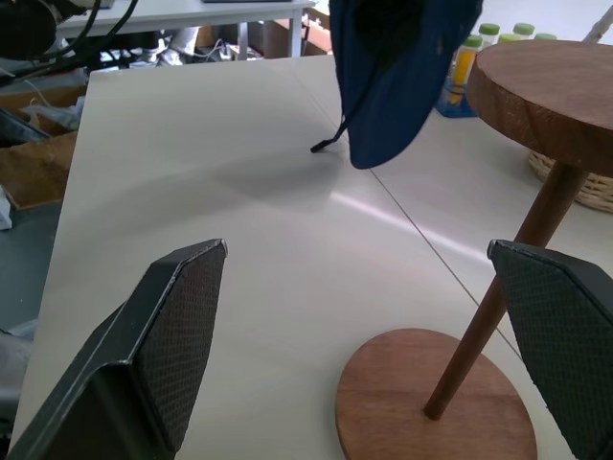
range to the spot at [539, 204] (m):
0.15
estimated depth of the spot at [522, 52] (m):
0.16
depth of the spot at [201, 315] (m):
0.08
lens-to-spot at [551, 278] distance (m):
0.08
lens-to-spot at [16, 55] distance (m):
0.32
range to the spot at [556, 122] (m):
0.11
the spot at [25, 55] depth estimate (m):
0.32
